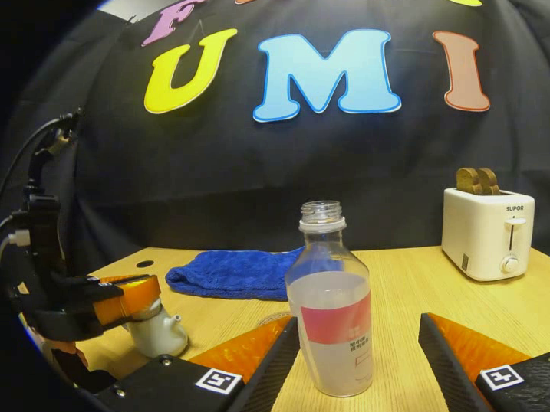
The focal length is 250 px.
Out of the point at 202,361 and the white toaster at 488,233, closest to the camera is the point at 202,361.
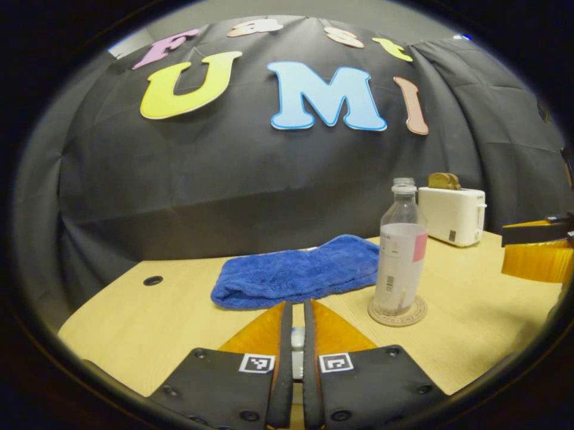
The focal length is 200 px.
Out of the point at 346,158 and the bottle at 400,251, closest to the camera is the bottle at 400,251.
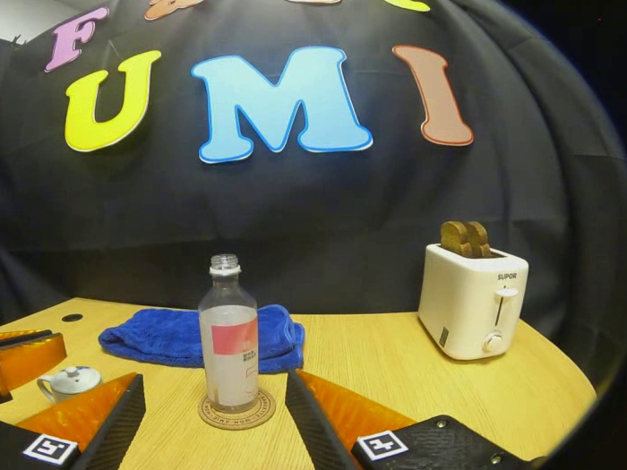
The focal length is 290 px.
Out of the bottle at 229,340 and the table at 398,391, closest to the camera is the bottle.
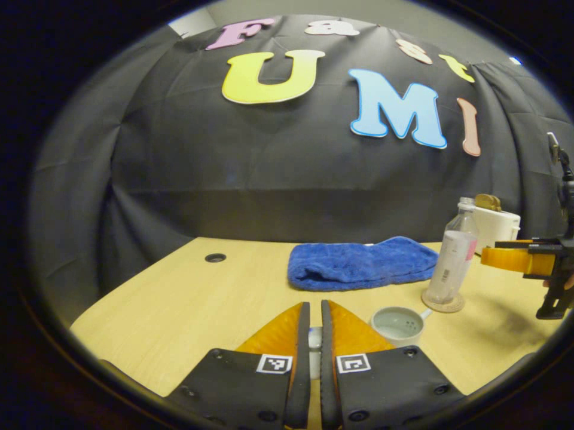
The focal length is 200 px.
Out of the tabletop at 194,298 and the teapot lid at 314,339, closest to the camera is the teapot lid.
